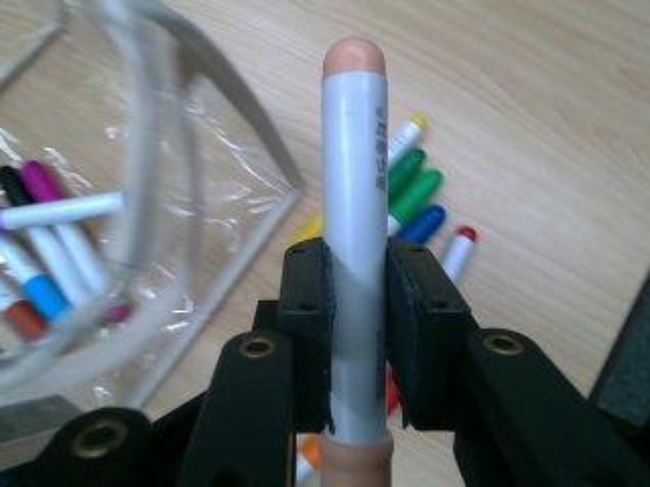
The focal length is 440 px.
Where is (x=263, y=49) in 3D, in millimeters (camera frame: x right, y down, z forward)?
(-48, -150, 340)

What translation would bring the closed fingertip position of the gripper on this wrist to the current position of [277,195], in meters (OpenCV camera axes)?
(-0.041, -0.040, 0.200)

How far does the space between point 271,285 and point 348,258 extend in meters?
0.203

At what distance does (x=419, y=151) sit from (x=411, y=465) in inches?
8.06

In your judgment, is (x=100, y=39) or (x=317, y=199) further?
(x=100, y=39)

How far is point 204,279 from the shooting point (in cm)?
30.1

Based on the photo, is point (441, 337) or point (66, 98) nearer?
point (441, 337)

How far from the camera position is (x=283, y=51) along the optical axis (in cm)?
34.0

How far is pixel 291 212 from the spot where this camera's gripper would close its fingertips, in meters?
0.203

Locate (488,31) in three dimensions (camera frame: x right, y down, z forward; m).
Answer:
(0.126, -0.164, 0.341)

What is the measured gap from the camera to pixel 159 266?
0.303 metres

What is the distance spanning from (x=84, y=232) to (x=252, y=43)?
18.9 centimetres

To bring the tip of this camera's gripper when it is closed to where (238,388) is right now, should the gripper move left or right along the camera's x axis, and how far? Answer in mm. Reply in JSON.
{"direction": "left", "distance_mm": 19}

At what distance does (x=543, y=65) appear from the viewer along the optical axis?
334 mm

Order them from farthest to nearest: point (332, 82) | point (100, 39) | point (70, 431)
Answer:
point (100, 39) > point (332, 82) > point (70, 431)

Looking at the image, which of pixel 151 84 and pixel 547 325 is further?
pixel 547 325

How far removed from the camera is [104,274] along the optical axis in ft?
0.959

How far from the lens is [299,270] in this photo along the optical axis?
0.301ft

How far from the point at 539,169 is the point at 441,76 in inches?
3.91

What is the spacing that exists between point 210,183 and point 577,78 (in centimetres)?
28.4

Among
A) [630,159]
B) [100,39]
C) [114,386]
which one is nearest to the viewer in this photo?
[114,386]

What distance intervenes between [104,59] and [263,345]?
1.153 ft

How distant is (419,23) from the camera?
344 mm

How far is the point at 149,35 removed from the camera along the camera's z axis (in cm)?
11.2

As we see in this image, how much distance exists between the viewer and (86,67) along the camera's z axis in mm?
339

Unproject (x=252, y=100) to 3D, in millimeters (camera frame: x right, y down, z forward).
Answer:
(-33, -65, 198)

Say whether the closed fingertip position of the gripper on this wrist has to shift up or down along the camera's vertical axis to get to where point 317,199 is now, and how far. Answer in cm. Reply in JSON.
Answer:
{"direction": "up", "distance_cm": 3.7}
